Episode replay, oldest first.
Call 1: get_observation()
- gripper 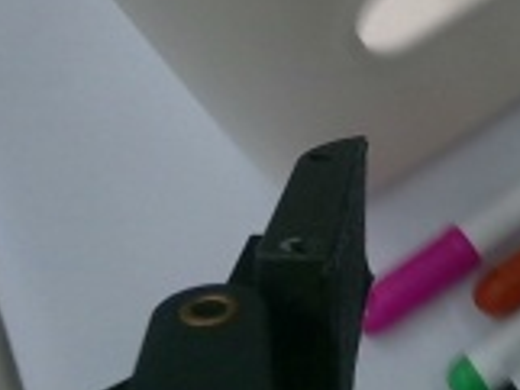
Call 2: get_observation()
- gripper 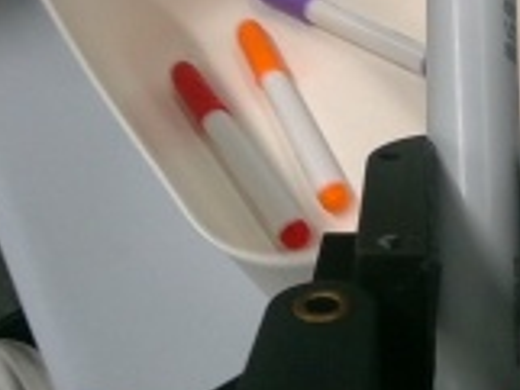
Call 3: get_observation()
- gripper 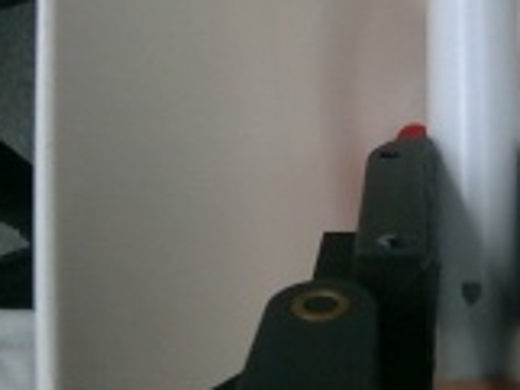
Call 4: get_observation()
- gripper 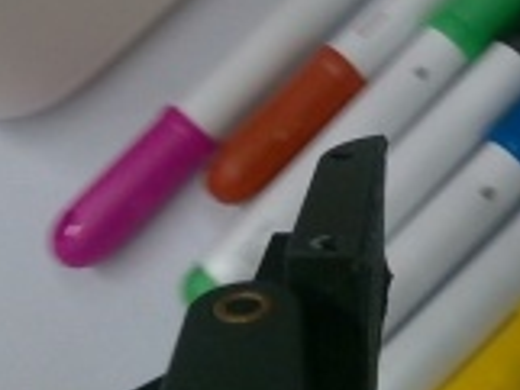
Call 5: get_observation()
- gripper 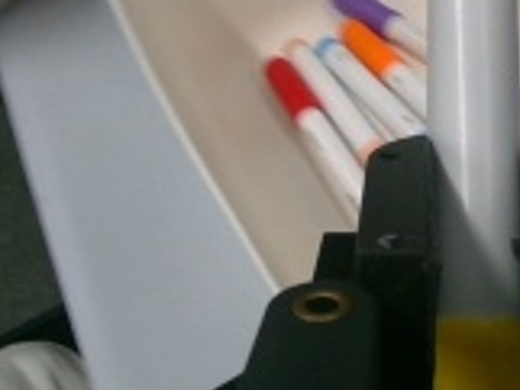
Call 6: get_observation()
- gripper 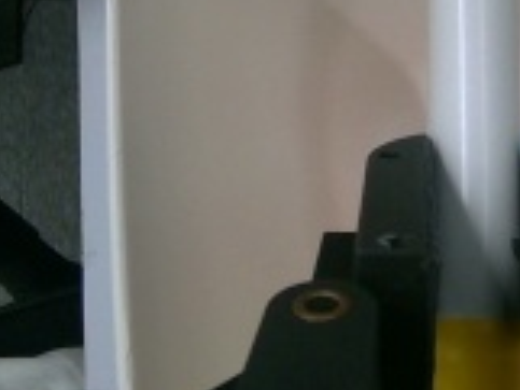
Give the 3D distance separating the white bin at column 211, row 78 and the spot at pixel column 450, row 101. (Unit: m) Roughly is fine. 0.07 meters
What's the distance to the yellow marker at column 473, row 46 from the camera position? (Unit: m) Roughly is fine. 0.10 meters
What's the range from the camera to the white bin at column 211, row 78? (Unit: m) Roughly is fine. 0.15 meters
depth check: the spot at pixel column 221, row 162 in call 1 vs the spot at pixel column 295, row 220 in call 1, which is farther the spot at pixel column 221, row 162 in call 1
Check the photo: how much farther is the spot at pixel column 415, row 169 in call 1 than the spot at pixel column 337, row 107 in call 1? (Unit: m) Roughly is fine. 0.06 meters
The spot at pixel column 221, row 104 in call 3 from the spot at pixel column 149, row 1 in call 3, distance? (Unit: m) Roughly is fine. 0.02 meters
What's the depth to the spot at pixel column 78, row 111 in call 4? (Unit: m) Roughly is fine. 0.22 meters
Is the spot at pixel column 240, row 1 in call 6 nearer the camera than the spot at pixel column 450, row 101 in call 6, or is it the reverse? the spot at pixel column 450, row 101 in call 6
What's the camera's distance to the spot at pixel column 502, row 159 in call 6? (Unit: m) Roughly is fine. 0.09 meters
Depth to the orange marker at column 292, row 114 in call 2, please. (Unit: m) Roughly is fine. 0.36 meters
